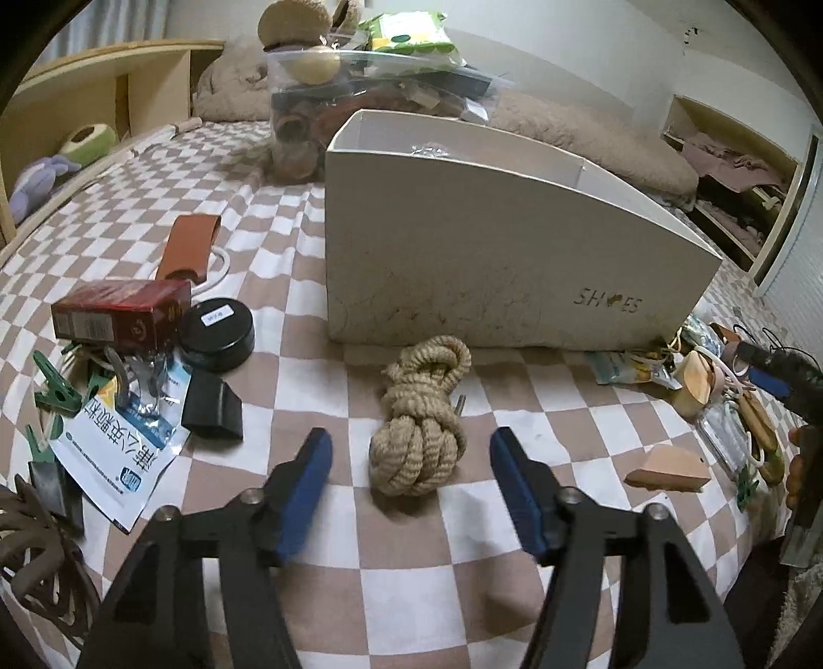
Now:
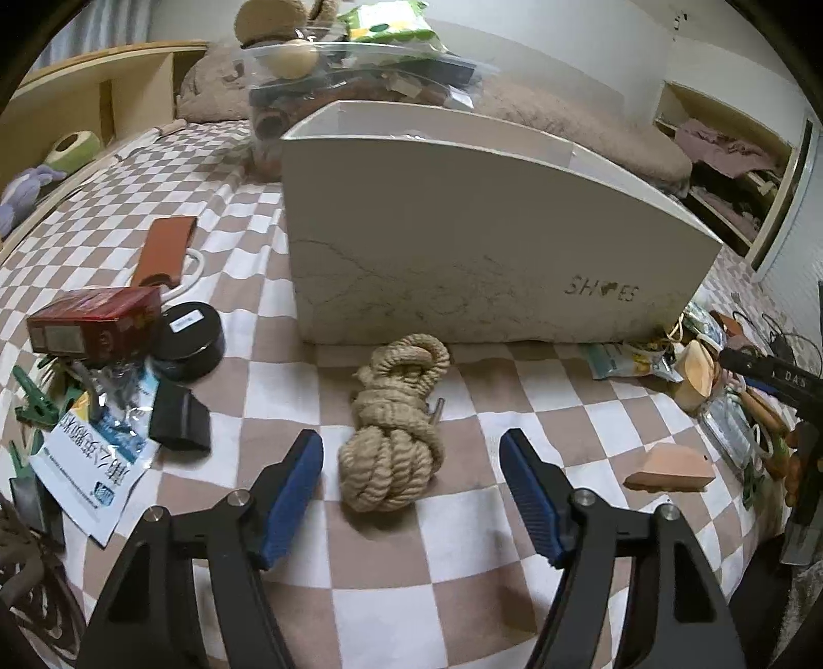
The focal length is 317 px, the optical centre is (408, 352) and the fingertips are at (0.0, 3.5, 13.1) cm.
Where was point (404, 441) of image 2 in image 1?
[434, 429]
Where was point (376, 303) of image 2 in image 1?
[403, 307]
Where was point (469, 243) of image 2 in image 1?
[489, 254]
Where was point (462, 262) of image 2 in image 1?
[482, 271]
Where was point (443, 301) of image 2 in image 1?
[463, 307]
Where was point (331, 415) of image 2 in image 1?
[359, 409]
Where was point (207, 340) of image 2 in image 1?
[239, 335]
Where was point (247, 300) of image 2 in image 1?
[274, 298]
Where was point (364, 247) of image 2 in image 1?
[396, 254]
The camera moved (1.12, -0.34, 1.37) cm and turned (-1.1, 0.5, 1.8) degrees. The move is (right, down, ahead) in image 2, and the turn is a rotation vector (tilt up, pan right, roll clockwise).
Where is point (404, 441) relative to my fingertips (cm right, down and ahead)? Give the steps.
Same point in image 1: (434, 429)
Lens distortion: small
With the camera's turn undone = (434, 429) rotated by (1.1, -0.5, -1.8) degrees = (433, 422)
Parallax in x = 433 - 404 = 29 px
Pixels from centre = 433 - 408 = 25 px
Depth = (focal length * move right - pixels from centre * move ahead) / parallax = (317 * 1.12 - 25 * 1.37) / 29 = (355.04 - 34.25) / 29 = 320.79 / 29 = 11.1 cm
Right of the camera = (x - centre x) * depth / focal length = (404 - 408) * 11.1 / 317 = -0.1 cm
Down from the camera = (y - centre y) * depth / focal length = (441 - 352) * 11.1 / 317 = 3.1 cm
Offset = (right, down, depth) - fingertips = (-0.1, 3.1, 11.1) - (0.0, 3.5, 13.1) = (-0.1, -0.4, -2.0) cm
Between the fingers? yes
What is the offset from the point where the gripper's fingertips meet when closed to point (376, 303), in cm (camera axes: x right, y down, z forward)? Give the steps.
Same point in image 1: (403, 307)
Lens distortion: small
With the camera's turn undone = (403, 307) rotated by (1.1, -0.5, -1.8) degrees = (399, 301)
Parallax in x = 399 - 376 = 23 px
Pixels from centre = 399 - 408 = -9 px
Depth = (focal length * move right - pixels from centre * move ahead) / parallax = (317 * 1.12 - (-9) * 1.37) / 23 = (355.04 - (-12.33)) / 23 = 367.37 / 23 = 16.0 cm
Right of the camera = (x - centre x) * depth / focal length = (376 - 408) * 16.0 / 317 = -1.6 cm
Down from the camera = (y - centre y) * depth / focal length = (303 - 352) * 16.0 / 317 = -2.5 cm
Offset = (right, down, depth) - fingertips = (-1.6, -2.5, 16.0) - (0.0, 3.5, 13.1) = (-1.6, -6.0, 2.9) cm
Between the fingers? no
